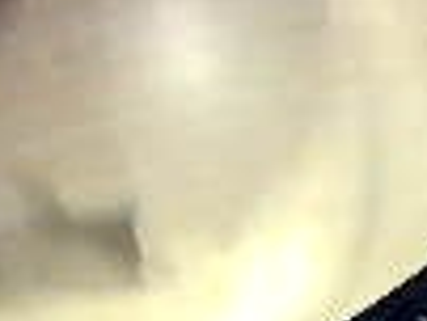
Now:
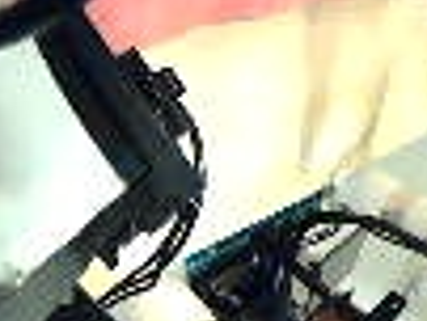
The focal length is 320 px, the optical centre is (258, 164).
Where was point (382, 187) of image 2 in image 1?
out of view
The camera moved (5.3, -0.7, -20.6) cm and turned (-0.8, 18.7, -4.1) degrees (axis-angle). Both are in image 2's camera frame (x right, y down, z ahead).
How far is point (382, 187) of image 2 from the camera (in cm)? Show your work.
Match in image 1: out of view, so can't triangulate
Depth ≈ 58.9 cm
